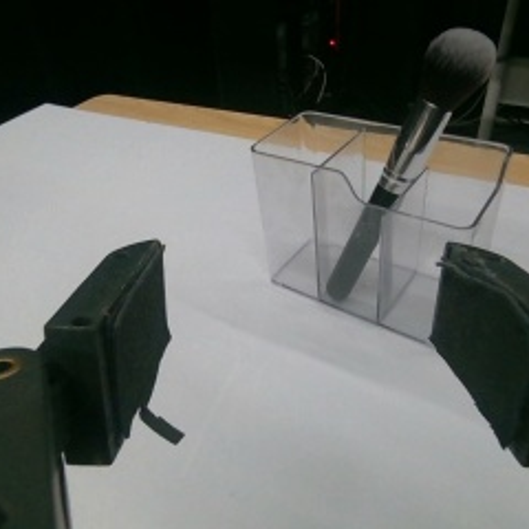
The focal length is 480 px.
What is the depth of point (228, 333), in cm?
30.2
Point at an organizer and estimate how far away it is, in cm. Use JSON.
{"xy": [294, 170], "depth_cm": 26.0}
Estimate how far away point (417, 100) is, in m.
0.25
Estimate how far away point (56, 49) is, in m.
1.35
